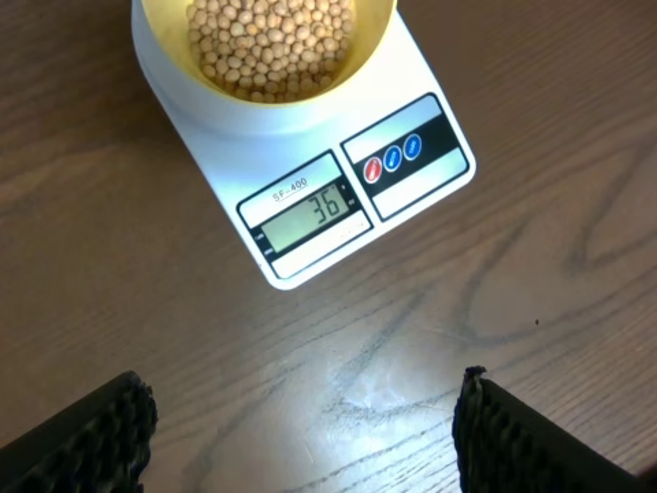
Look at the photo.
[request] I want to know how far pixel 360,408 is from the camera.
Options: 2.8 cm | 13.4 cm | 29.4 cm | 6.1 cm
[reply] 29.4 cm
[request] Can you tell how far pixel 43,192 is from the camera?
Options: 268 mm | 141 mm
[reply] 268 mm
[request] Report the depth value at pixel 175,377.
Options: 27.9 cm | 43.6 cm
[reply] 27.9 cm
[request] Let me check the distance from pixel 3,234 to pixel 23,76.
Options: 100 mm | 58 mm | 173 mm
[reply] 100 mm
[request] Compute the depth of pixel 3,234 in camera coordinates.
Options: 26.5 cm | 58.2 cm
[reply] 26.5 cm
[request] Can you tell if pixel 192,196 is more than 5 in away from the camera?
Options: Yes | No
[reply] Yes
